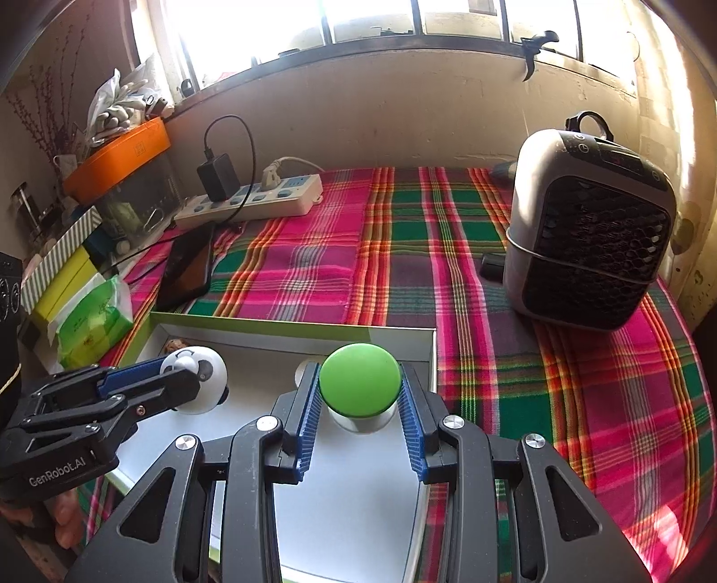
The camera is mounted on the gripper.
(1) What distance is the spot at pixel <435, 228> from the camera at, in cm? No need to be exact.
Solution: About 27cm
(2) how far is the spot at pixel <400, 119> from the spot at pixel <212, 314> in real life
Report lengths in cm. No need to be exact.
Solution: About 38cm
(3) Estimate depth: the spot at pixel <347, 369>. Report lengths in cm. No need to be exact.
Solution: About 11cm
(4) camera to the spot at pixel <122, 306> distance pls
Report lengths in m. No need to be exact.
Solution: About 0.23m
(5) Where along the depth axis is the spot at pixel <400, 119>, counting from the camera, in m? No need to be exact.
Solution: About 0.36m
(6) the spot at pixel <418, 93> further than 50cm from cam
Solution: No
